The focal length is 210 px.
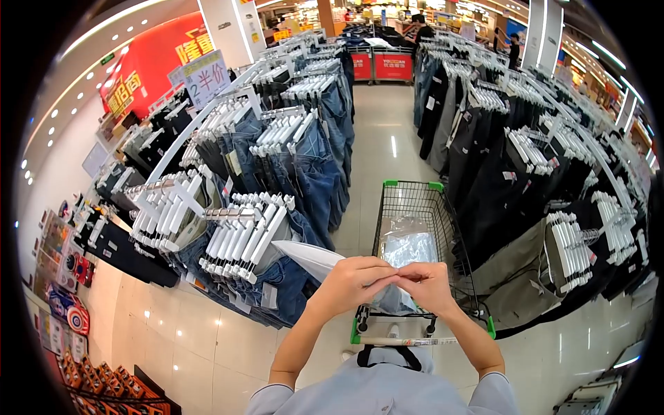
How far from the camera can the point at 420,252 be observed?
4.073ft

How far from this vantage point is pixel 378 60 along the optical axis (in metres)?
3.06

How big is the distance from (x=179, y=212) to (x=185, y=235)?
0.07 m

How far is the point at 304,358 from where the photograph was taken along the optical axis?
36.9 cm

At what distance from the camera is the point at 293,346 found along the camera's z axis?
1.126ft

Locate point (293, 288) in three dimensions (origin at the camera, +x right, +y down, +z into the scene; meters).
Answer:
(-0.206, 0.285, 0.857)

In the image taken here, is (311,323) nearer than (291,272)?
Yes

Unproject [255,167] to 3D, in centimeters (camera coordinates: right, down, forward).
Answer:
(-40.5, -25.1, 90.9)

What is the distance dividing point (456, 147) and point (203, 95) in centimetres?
156.4

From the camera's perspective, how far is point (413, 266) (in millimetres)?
336

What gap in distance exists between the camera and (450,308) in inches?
12.46

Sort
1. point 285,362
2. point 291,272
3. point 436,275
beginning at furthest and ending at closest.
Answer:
1. point 291,272
2. point 285,362
3. point 436,275

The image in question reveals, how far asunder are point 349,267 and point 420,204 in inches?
43.87

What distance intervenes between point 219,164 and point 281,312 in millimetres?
755

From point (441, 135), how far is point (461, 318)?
191.0 centimetres

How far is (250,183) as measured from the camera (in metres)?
0.96

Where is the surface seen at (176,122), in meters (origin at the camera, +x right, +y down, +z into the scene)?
(-1.951, -1.168, 1.716)

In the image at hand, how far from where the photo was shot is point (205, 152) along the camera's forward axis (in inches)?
32.72

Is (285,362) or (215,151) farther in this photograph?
(215,151)

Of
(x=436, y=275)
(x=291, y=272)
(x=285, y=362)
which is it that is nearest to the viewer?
(x=436, y=275)

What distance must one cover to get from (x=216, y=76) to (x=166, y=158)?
494 millimetres

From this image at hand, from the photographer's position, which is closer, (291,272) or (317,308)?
(317,308)

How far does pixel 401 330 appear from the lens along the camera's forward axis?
4.498 ft
